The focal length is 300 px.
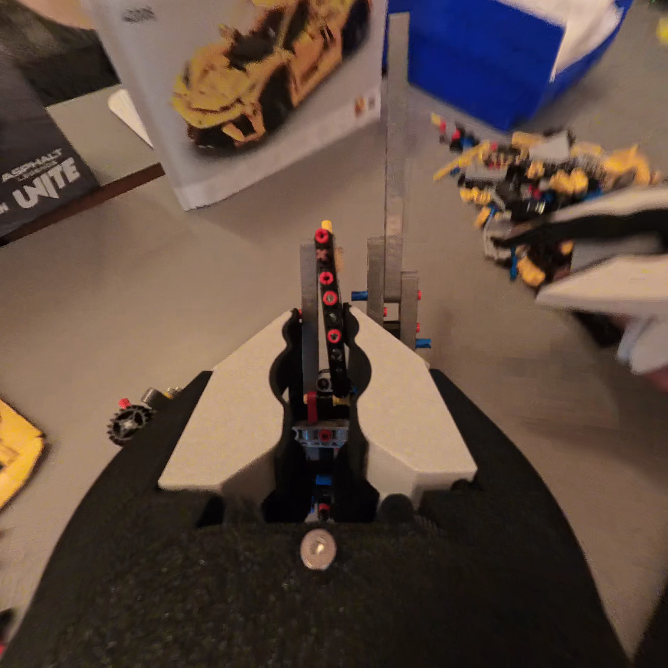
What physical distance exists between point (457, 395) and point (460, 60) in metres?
0.448

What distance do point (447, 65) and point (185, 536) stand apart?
509 mm

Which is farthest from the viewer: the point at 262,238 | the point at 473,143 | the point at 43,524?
the point at 473,143

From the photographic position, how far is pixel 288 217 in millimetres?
295

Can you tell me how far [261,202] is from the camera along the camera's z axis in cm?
30.1

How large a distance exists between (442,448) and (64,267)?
320mm

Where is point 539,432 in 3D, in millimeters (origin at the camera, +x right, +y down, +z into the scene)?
(148, 71, 222)

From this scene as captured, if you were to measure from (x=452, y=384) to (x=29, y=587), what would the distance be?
24.4cm

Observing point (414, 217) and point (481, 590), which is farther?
point (414, 217)

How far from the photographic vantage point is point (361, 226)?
0.298 m

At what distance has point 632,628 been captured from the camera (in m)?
0.176

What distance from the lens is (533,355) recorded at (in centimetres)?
25.1

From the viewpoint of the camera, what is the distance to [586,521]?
0.651 feet

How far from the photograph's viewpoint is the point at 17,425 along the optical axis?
18.6cm

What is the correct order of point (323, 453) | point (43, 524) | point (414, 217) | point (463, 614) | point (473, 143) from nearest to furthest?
point (463, 614), point (323, 453), point (43, 524), point (414, 217), point (473, 143)

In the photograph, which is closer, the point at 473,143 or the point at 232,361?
the point at 232,361

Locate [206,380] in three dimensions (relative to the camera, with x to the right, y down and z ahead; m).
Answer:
(-0.038, 0.014, 0.089)

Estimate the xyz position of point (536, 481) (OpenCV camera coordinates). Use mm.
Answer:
(43, 31, 65)

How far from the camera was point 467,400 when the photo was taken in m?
0.085

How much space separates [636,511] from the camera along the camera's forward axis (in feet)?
0.671

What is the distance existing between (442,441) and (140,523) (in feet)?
0.214

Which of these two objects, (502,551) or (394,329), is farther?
(394,329)

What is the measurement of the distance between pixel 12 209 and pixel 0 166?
0.034 metres
